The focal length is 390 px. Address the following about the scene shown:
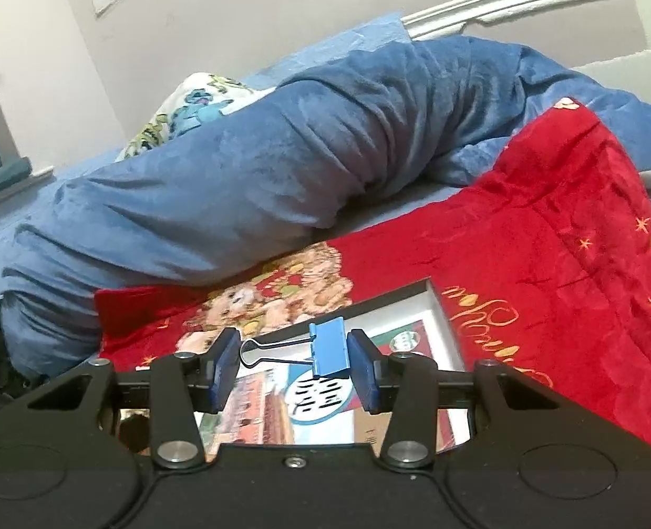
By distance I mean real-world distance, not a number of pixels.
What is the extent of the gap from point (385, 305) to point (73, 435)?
1.290 ft

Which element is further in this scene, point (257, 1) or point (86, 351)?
point (257, 1)

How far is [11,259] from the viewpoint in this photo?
62.6 centimetres

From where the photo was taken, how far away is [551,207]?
0.468m

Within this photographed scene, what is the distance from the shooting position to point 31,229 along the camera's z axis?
2.128ft

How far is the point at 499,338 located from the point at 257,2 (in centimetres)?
114.5

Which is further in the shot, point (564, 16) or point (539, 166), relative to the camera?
point (564, 16)

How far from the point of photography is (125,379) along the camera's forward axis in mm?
86

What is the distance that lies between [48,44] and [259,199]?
1238mm

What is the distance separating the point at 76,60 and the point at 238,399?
1475 millimetres

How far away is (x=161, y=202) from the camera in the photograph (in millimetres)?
633

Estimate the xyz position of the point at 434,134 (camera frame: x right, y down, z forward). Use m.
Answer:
(0.198, -0.230, 0.656)

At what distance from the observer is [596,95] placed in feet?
1.637

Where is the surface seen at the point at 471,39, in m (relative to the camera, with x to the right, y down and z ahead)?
(0.291, -0.426, 0.629)

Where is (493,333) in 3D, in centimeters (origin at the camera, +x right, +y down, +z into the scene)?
(16.2, 6.8, 35.0)

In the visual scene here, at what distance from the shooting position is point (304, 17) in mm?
993

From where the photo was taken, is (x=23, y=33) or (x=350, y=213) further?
(x=23, y=33)

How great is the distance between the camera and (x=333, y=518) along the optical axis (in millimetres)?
45

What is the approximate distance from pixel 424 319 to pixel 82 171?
125.8cm

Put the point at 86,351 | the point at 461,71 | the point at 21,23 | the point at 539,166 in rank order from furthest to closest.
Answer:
1. the point at 21,23
2. the point at 86,351
3. the point at 461,71
4. the point at 539,166

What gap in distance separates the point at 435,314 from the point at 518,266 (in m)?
0.119

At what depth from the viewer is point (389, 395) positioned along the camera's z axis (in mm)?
94

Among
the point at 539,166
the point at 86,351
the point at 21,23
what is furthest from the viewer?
the point at 21,23
